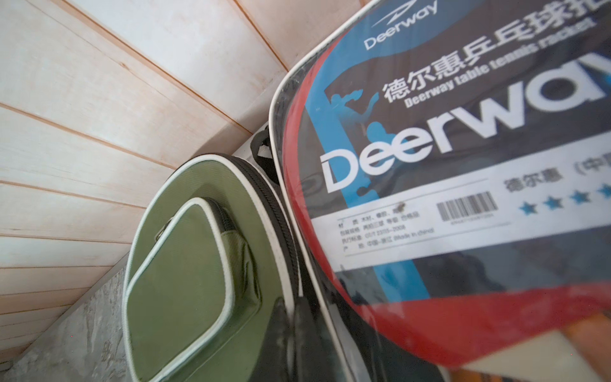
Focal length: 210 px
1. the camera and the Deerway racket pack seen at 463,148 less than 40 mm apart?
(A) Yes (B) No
(B)
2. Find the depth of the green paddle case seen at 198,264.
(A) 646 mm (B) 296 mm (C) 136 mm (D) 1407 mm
(C)
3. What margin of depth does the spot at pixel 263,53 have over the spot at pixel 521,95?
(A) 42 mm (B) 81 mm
(B)
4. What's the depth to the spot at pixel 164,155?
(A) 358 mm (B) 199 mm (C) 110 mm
(B)
